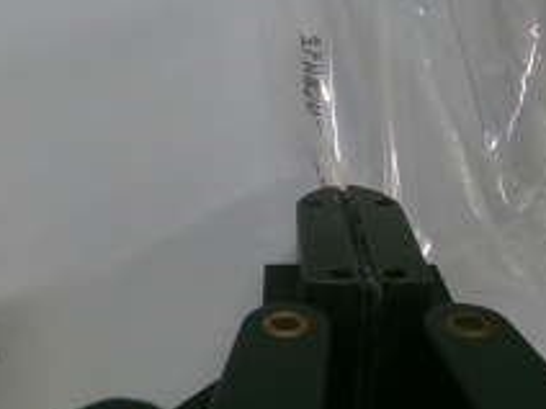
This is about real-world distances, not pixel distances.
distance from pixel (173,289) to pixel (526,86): 3.7 inches
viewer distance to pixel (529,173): 4.0 inches
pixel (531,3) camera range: 5.4 inches
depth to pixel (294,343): 2.7 inches
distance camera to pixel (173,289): 4.4 inches
